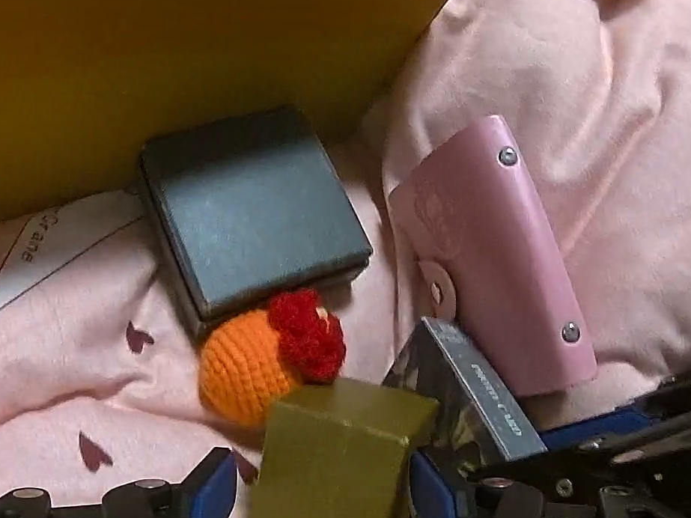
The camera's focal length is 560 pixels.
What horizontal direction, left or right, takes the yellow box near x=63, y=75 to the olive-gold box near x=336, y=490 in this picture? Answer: right
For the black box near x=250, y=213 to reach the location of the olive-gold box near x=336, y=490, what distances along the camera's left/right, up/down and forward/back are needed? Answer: 3.1 cm right; 8.8 cm down; 5.3 cm back
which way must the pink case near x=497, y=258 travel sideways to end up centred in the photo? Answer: left
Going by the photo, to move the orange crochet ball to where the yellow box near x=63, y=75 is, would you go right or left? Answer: left
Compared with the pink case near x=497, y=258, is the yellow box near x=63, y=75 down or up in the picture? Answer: up
